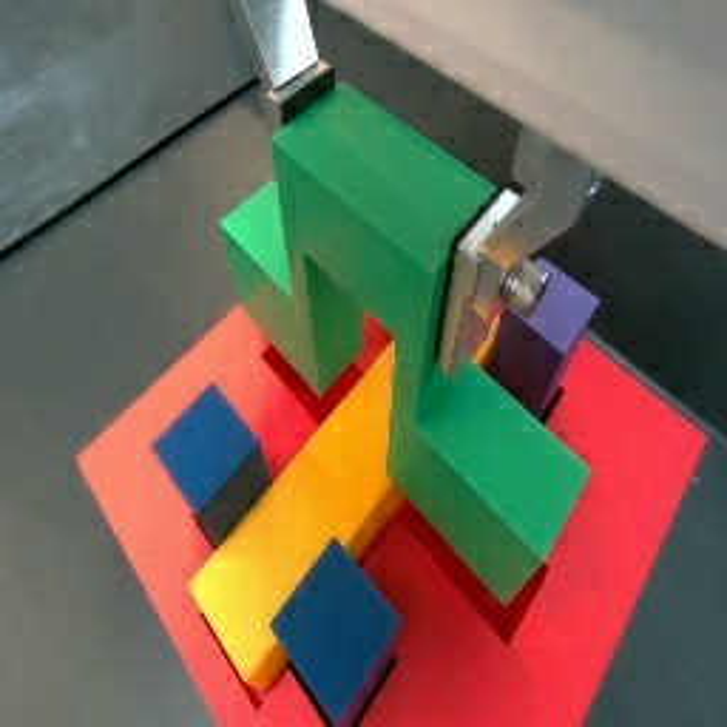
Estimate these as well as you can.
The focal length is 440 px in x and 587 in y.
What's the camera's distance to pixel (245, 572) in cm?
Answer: 17.0
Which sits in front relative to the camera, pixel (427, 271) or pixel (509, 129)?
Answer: pixel (427, 271)
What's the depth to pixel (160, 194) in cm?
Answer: 39.4
